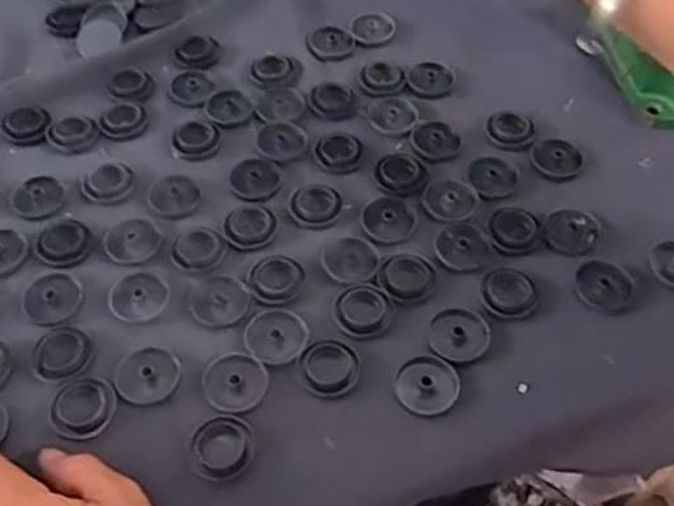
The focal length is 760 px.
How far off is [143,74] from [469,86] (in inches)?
9.12

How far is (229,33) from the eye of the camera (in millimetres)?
571

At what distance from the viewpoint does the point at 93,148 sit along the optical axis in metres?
0.496

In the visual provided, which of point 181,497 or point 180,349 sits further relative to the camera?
point 180,349

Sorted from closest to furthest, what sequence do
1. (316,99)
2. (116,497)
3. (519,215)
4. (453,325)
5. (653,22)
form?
1. (116,497)
2. (653,22)
3. (453,325)
4. (519,215)
5. (316,99)

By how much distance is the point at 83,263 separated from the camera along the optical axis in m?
0.441

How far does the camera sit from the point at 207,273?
1.440ft

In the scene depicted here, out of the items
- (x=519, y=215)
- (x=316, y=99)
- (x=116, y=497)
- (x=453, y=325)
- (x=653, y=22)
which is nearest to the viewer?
(x=116, y=497)

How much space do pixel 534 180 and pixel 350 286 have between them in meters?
0.145

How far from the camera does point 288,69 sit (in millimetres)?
543

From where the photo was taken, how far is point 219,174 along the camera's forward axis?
0.484 meters

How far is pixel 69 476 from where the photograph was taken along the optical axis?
346mm

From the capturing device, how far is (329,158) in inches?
19.40

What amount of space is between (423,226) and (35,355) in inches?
9.19

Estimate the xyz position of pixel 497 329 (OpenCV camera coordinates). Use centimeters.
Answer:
(8.9, 4.2, 41.8)

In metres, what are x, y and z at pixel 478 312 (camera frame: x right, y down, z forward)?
(0.079, 0.034, 0.423)

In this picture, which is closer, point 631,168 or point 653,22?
point 653,22

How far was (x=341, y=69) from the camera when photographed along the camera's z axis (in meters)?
0.545

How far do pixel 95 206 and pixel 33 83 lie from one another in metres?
0.132

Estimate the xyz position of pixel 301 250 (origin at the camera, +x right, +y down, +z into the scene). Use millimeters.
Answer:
(-21, -2, 448)

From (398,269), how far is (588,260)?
0.366 feet

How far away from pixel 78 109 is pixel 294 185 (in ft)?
0.539

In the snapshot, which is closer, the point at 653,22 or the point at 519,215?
the point at 653,22
